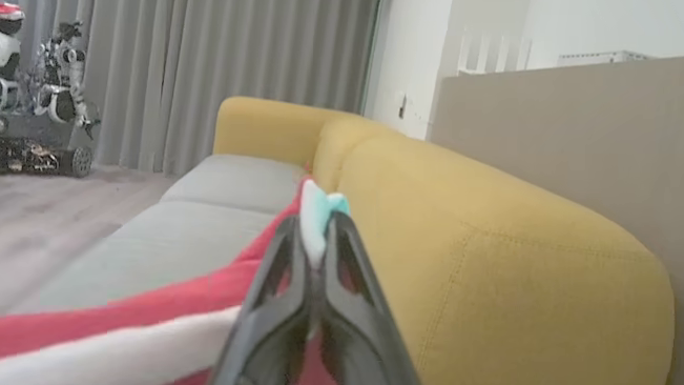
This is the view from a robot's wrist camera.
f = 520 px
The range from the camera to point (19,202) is 245.1 cm.
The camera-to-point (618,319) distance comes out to 56.3 cm.
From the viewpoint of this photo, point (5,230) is 204.6 cm away.
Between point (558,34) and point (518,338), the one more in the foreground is point (518,338).
